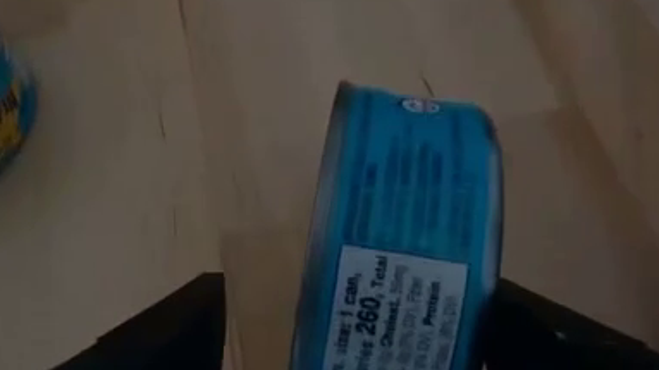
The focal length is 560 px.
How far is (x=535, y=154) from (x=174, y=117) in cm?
12.9

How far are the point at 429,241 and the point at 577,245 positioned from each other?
113mm

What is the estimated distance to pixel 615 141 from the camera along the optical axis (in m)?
0.201

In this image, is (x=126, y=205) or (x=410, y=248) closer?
(x=410, y=248)

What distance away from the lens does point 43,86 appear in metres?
0.208

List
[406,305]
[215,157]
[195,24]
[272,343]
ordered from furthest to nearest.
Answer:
[195,24] > [215,157] > [272,343] > [406,305]

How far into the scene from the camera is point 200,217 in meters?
0.184

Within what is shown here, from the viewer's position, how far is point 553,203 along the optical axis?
7.45 inches

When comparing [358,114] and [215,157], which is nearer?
[358,114]

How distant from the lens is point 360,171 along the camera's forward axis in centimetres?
9.6

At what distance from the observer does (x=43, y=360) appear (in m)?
0.162

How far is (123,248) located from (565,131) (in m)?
0.159

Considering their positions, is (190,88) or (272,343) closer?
(272,343)

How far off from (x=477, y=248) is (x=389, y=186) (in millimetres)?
18

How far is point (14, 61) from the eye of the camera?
19.5 cm

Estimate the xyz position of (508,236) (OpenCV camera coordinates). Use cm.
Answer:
(5.8, 1.7, 18.3)

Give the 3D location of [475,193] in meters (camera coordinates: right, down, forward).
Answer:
(0.025, 0.002, 0.095)

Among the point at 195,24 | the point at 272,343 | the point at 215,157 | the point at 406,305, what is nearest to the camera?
the point at 406,305

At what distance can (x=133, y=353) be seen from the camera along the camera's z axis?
6.8 centimetres

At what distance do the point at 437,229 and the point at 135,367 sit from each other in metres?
0.051

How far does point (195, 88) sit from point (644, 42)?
174 mm

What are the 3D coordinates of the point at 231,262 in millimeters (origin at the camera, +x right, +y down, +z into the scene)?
(-32, 25, 178)

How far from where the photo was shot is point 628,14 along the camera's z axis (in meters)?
0.229
